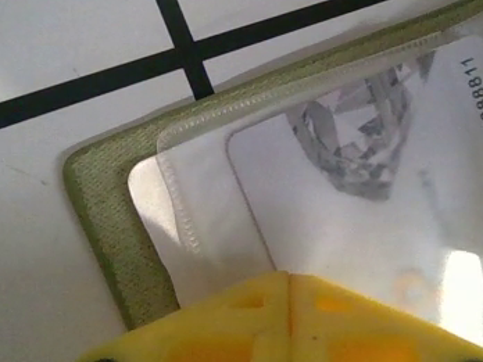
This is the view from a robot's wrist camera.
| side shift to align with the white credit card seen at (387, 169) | Right: 1.9 cm |
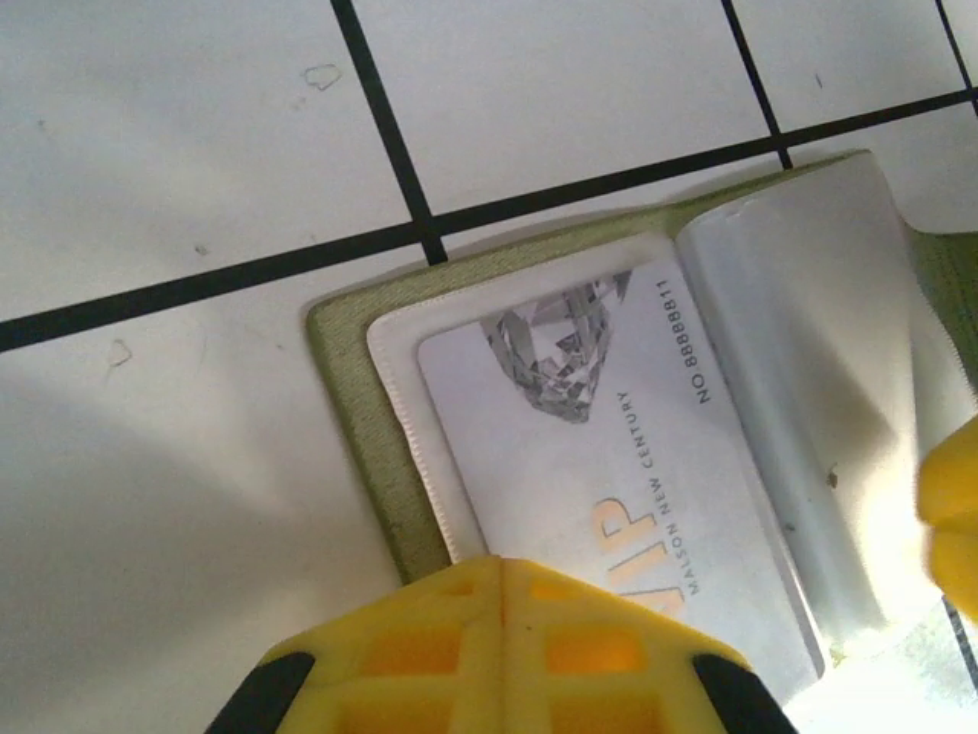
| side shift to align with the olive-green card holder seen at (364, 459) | Left: 2.0 cm |
